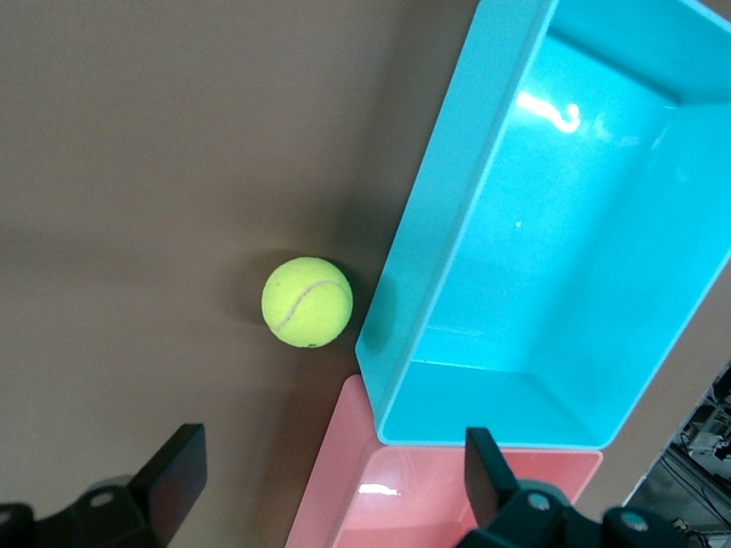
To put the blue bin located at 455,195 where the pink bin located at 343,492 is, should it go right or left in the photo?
Left.
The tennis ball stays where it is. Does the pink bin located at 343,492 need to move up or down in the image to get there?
Up.
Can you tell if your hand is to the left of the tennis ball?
No.
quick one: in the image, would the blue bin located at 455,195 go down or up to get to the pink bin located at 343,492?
Down.
